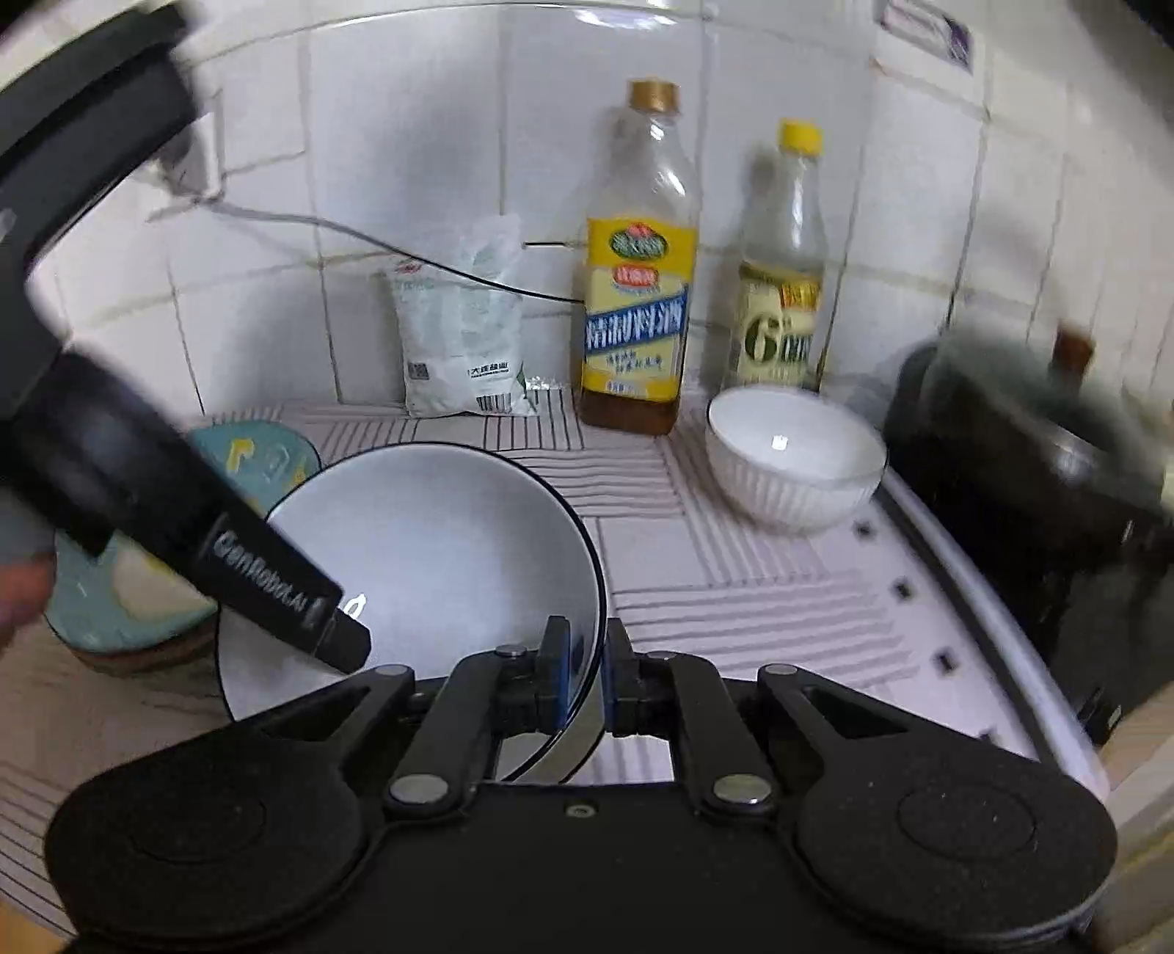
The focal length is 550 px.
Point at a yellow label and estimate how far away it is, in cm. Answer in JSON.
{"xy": [637, 260], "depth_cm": 33.6}
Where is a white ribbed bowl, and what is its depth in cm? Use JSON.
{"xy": [800, 455], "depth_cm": 36.2}
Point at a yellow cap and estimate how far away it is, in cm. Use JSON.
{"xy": [797, 137], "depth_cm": 29.2}
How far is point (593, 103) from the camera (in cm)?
32.9
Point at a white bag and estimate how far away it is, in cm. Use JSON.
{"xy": [458, 329], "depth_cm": 37.8}
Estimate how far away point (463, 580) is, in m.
0.176
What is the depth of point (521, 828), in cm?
5.2
